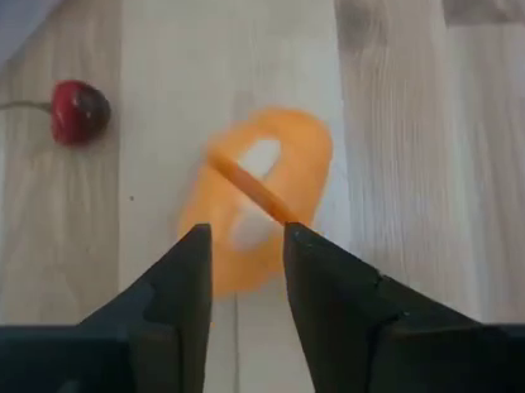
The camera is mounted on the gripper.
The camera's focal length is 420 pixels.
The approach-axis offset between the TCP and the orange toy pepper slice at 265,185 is 15 mm.
